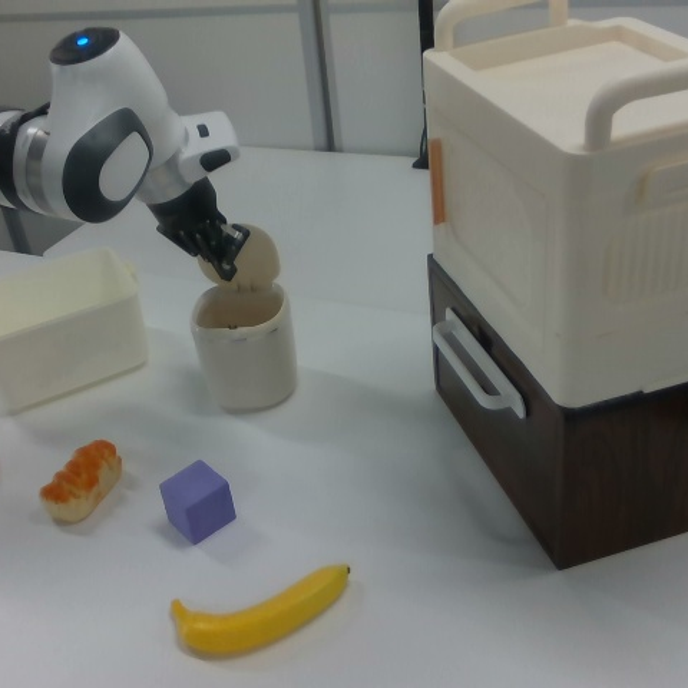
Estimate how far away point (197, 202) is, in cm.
95.1
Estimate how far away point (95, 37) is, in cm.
81.4
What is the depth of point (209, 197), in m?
0.967
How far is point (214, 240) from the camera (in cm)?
100.9
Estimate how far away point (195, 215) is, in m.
0.960
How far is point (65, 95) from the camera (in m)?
0.798
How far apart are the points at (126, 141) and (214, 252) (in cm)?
24.2
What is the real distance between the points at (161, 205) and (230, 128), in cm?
11.2
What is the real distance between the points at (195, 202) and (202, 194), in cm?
1.3
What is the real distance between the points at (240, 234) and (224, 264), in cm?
7.6
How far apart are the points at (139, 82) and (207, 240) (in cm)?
22.7
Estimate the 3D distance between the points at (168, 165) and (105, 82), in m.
0.117
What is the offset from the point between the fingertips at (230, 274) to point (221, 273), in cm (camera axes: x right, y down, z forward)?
-1.0, -0.1, -1.4
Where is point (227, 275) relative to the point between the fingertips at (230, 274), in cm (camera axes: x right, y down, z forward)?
-0.2, 0.3, -1.7
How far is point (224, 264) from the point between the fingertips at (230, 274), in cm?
3.5
